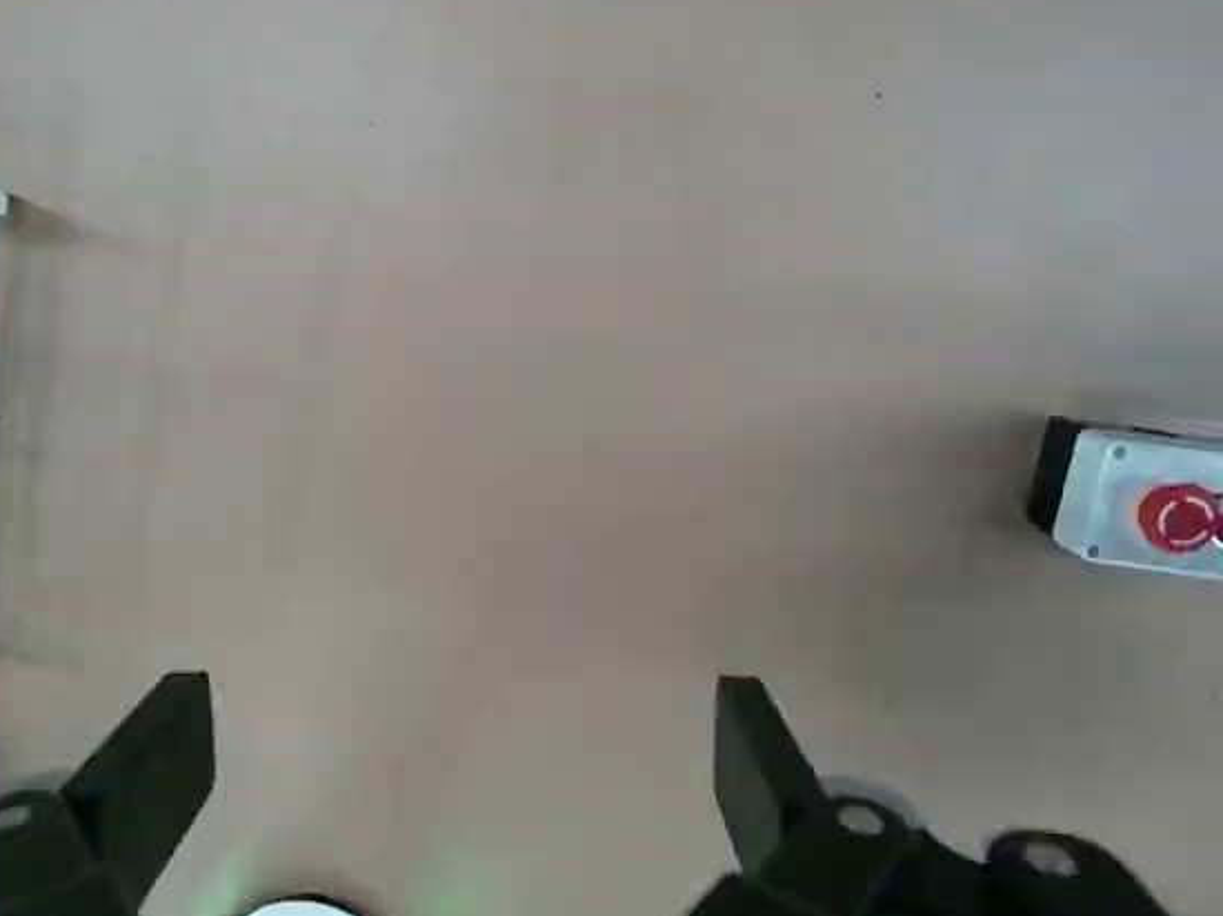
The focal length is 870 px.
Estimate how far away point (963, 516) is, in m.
0.554
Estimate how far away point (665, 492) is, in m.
0.569
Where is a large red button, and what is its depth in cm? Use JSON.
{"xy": [1175, 514], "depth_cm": 45.7}
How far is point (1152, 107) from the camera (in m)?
0.485
